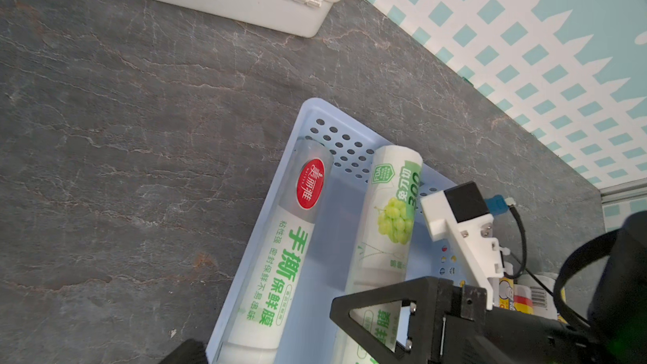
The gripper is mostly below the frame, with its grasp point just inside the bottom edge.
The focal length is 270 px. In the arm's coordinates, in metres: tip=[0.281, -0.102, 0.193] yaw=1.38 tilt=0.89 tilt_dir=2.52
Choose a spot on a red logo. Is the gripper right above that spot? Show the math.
Red logo: at (312, 175)
Where the gripper would land: (254, 325)
Gap right in the image ≈ 0.045 m
Gap up in the image ≈ 0.125 m
Image right, in the arm's axes = (cos(yaw), sin(yaw)) = (cos(1.38), sin(1.38)) = (0.190, 0.982)
Image up, in the arm's axes = (-sin(yaw), cos(yaw)) = (-0.982, 0.190)
Move = gap right * image right + gap up * image up = 0.045 * (0.190, 0.982) + 0.125 * (-0.982, 0.190) = (-0.114, 0.068) m
Goal = tip + move = (0.281, -0.102) + (-0.114, 0.068) = (0.167, -0.034) m
Distance to move = sqrt((-0.114)^2 + 0.068^2) = 0.133 m
Lined up (within 0.02 m)? 0.133 >= 0.02, so no
